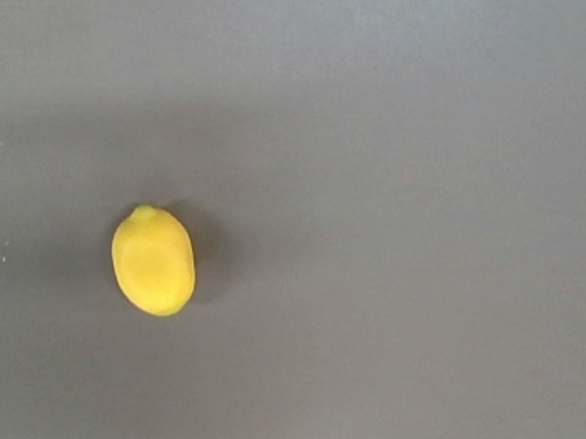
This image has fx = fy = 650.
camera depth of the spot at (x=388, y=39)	500 mm
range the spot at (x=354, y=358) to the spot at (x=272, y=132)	213 mm
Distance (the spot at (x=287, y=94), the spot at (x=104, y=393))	311 mm
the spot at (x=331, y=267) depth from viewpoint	550 mm
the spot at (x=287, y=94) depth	510 mm
